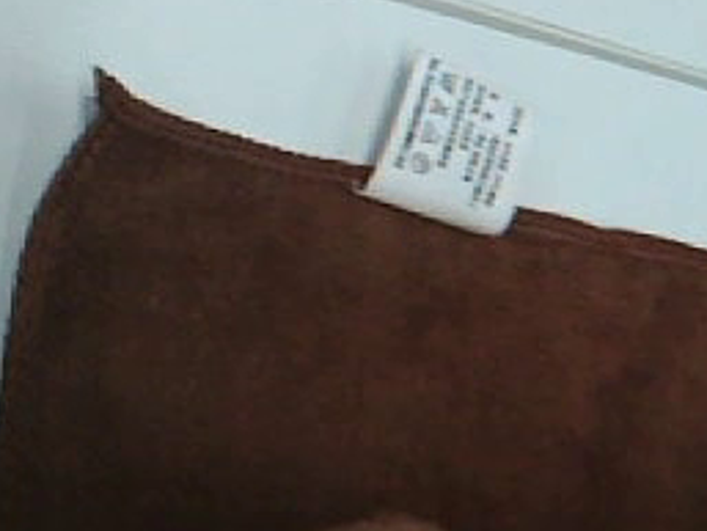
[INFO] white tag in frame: yes
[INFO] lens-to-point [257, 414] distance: 8.0 in
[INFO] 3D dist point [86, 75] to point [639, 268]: 4.1 in
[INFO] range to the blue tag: no blue tag visible
